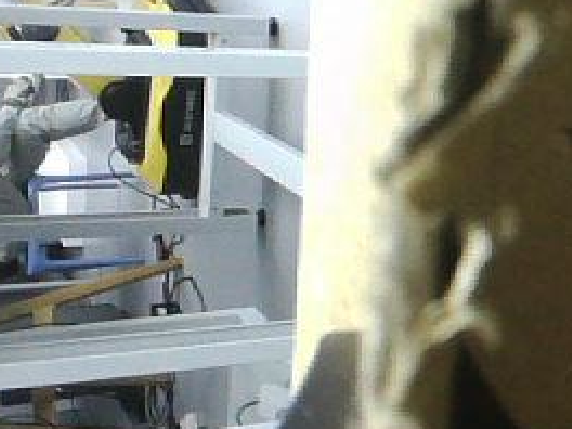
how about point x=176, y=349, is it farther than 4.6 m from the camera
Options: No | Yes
No
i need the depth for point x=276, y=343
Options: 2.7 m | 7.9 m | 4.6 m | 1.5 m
2.7 m
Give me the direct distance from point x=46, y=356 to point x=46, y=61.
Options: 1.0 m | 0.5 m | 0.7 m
0.7 m
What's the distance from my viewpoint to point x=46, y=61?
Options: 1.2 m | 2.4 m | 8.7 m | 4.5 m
2.4 m
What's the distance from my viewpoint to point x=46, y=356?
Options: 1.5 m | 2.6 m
2.6 m
